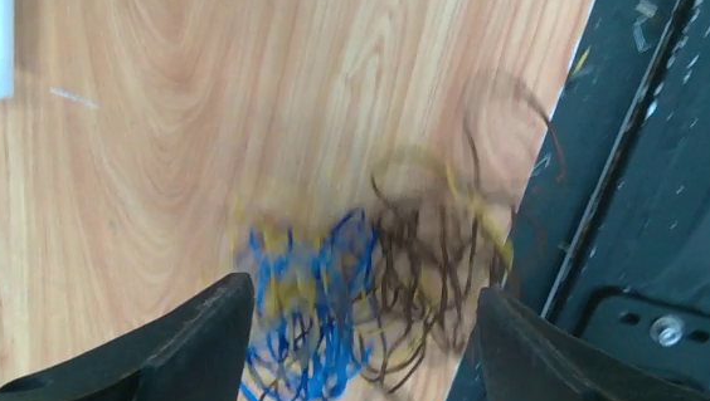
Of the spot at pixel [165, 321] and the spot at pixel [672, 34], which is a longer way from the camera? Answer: The spot at pixel [672, 34].
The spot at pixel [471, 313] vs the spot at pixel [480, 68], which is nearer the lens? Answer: The spot at pixel [480, 68].
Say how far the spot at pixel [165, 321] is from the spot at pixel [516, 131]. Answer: 17.9 centimetres.
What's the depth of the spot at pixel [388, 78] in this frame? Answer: 23.7 centimetres.
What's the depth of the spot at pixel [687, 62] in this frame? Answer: 22.3 centimetres.
